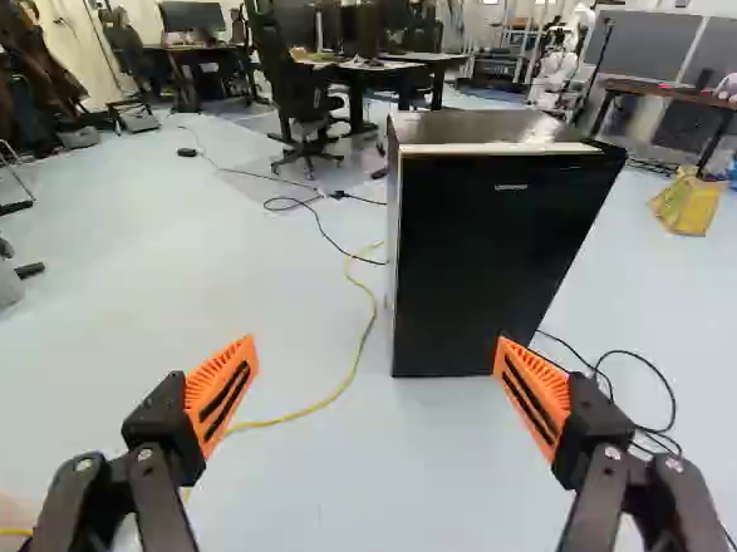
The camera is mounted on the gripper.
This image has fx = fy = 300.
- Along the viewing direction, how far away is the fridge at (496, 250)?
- Approximately 0.730 meters.
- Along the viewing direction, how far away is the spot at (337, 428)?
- Approximately 0.951 meters.
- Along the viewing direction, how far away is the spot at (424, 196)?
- Approximately 0.642 meters.
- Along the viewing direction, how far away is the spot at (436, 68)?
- Approximately 2.034 meters.
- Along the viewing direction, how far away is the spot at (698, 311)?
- Approximately 1.307 meters.
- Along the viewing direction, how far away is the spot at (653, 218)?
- Approximately 1.977 meters.
